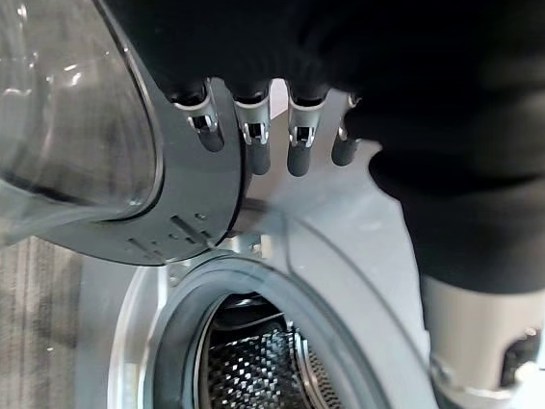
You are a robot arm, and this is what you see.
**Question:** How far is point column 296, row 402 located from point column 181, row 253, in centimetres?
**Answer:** approximately 40.9 cm

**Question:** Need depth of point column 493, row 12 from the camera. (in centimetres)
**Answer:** approximately 4.6 cm

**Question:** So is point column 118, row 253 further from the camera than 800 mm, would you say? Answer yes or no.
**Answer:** no

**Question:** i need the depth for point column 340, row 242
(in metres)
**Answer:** approximately 0.241 m

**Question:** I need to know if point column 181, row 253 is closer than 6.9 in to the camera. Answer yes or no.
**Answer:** no

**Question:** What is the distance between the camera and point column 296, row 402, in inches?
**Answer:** approximately 21.6 in

